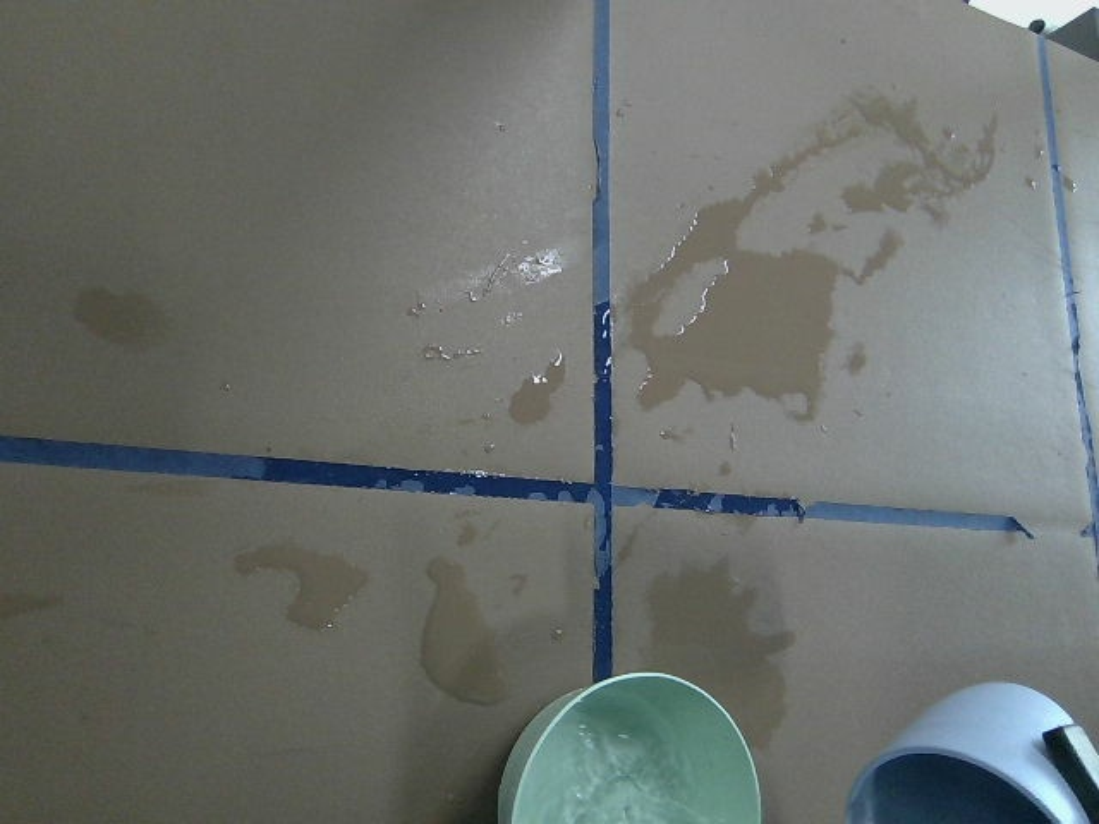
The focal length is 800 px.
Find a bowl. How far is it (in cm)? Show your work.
Position in the image: (639, 747)
Edges: (514, 748), (747, 748)
Size in the image = 747 - 514 = 233 px
Real size ≈ 10.6 cm
Depth = focal length * real size / size in the image = 800 * 10.6 / 233 = 36.4 cm
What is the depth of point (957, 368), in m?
0.53
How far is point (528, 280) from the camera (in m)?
0.41
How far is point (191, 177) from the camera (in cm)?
34.6
